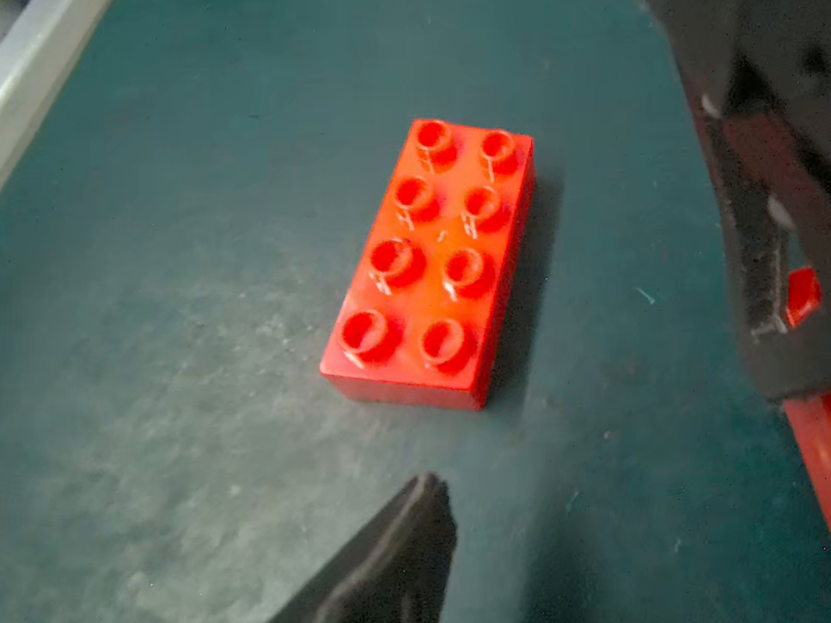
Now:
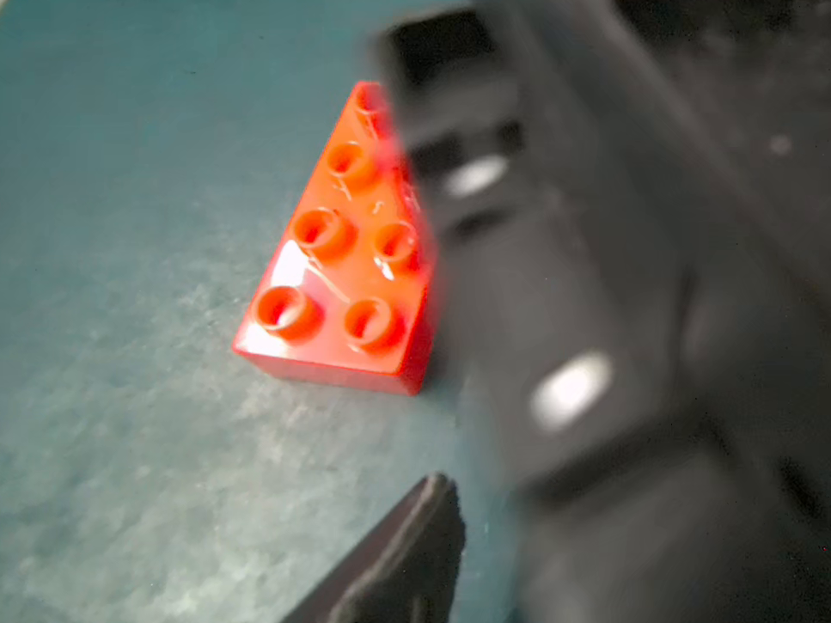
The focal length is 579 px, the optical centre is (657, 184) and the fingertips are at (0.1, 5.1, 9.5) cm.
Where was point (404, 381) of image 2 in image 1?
[475, 396]
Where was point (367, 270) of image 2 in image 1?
[437, 294]
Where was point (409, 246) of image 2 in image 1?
[474, 271]
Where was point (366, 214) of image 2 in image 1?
[432, 243]
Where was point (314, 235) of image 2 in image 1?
[388, 263]
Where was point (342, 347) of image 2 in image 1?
[418, 366]
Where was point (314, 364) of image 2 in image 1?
[392, 383]
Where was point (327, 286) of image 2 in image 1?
[402, 310]
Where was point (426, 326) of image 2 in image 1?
[494, 344]
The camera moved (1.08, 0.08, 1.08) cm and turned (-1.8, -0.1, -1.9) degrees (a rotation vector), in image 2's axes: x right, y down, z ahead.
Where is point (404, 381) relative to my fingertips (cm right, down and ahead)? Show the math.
Same point in image 1: (475, 396)
Lens distortion: small
Without the rotation = (475, 396) rotated by (1.8, 0.1, 1.9) degrees = (472, 369)
Disparity in x = 472 - 404 = 68 px
Pixels from centre = 472 - 657 = -185 px
Depth = (focal length · move right - pixels from centre · move ahead) / disparity = (579 · 1.08 - (-185) · 1.08) / 68 = (625.32 - (-199.8)) / 68 = 825.12 / 68 = 12.1 cm
Right of the camera ≈ -5.3 cm
Down from the camera ≈ 3.8 cm
Offset = (right, down, depth) - fingertips = (-5.3, 3.8, 12.1) - (0.1, 5.1, 9.5) = (-5.4, -1.3, 2.6) cm
If I closed now, would that point be between the fingertips? no
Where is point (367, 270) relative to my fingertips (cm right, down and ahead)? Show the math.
Same point in image 1: (437, 294)
Lens distortion: small
Without the rotation = (437, 294) rotated by (1.8, 0.1, 1.9) degrees = (436, 268)
Disparity in x = 436 - 367 = 69 px
Pixels from centre = 436 - 657 = -221 px
Depth = (focal length · move right - pixels from centre · move ahead) / disparity = (579 · 1.08 - (-221) · 1.08) / 69 = (625.32 - (-238.68)) / 69 = 864 / 69 = 12.5 cm
Right of the camera ≈ -6.3 cm
Down from the camera ≈ 1.7 cm
Offset = (right, down, depth) - fingertips = (-6.3, 1.7, 12.5) - (0.1, 5.1, 9.5) = (-6.4, -3.4, 3.0) cm
If I closed now, would that point be between the fingertips? no
